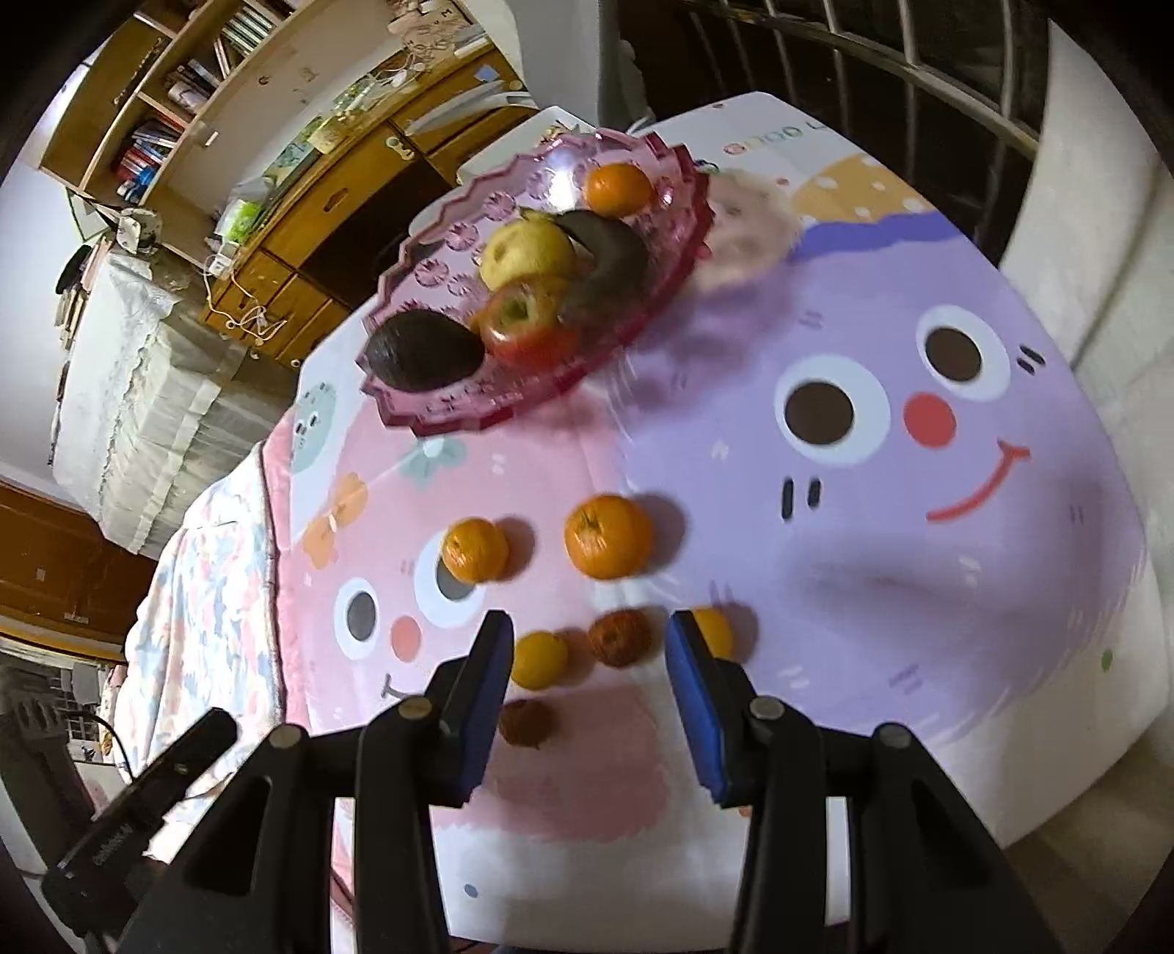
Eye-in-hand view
In the sentence 'the shrivelled orange-brown fruit @ (617, 637) is ___ than the dark avocado @ (417, 349)', which word makes the sentence false, smaller or bigger? Format: JSON
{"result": "bigger"}
Which direction, right or left, is a sideways-moving arm going if it passes over the shrivelled orange-brown fruit @ (617, 637) before the dark avocado @ (417, 349)? Format: JSON
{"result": "left"}
A slot cut to match the width of the dark avocado @ (417, 349) is used for the shrivelled orange-brown fruit @ (617, 637). Is the slot too wide or too narrow for it? Format: JSON
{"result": "too wide"}
If the shrivelled orange-brown fruit @ (617, 637) is dragged toward the dark avocado @ (417, 349), which side of the shrivelled orange-brown fruit @ (617, 637) trails, left or right? Format: JSON
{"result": "right"}
